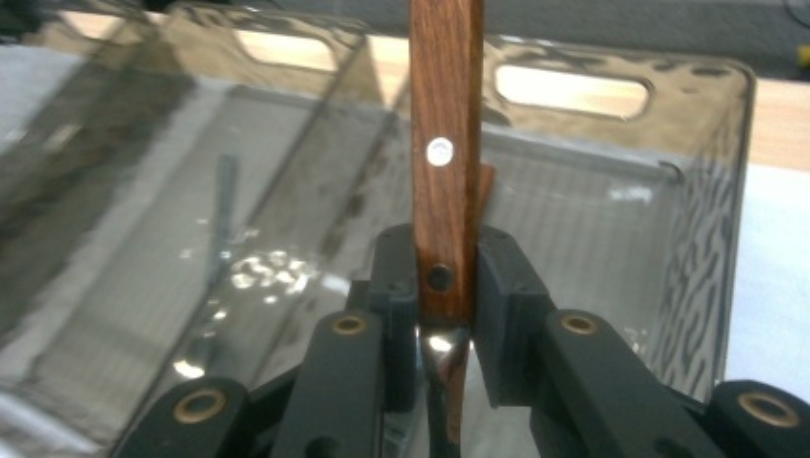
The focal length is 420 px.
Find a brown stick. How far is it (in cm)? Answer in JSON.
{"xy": [446, 20], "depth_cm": 8.2}
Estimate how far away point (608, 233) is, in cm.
24.1
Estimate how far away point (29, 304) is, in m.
0.279
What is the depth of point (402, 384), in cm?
7.5
